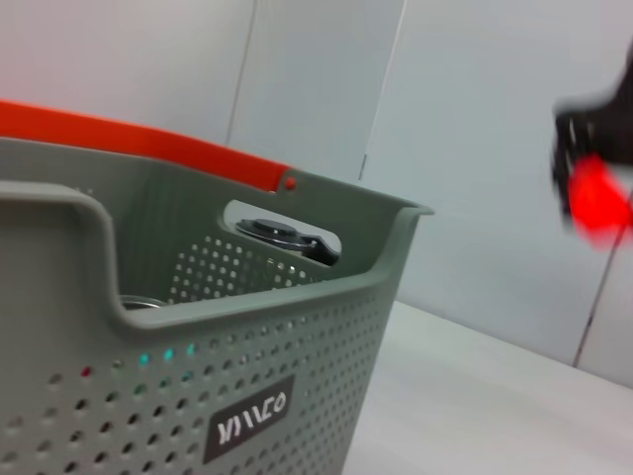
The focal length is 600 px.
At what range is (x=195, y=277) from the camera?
494 mm

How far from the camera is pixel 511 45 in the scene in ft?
2.841

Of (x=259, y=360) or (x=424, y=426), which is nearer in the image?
(x=259, y=360)

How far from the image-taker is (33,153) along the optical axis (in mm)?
410

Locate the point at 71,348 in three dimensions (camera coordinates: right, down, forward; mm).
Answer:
(-65, 29, 165)

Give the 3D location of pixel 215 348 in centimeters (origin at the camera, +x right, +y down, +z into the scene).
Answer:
(-3.4, 3.9, 21.7)

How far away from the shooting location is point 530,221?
2.841 ft

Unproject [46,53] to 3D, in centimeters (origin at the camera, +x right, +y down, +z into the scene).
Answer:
(-19.5, -13.9, 45.0)

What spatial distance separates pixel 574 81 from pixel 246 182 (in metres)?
0.571

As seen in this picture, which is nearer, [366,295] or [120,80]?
[366,295]

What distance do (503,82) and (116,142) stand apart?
0.613m

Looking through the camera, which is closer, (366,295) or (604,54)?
(366,295)

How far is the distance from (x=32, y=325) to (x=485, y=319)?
2.688 ft

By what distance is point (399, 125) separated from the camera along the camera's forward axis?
3.126ft

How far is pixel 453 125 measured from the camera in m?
0.913

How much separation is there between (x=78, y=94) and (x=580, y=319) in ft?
2.276

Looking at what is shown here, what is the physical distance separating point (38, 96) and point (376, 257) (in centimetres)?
27.8

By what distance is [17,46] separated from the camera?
431mm

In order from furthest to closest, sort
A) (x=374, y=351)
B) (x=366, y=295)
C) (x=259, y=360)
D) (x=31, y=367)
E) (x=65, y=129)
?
(x=65, y=129), (x=374, y=351), (x=366, y=295), (x=259, y=360), (x=31, y=367)

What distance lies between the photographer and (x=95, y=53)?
0.486 meters

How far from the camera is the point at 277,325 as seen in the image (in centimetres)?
24.7

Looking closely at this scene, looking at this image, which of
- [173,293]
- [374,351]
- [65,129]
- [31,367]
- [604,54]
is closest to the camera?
[31,367]

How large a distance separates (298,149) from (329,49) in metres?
0.147
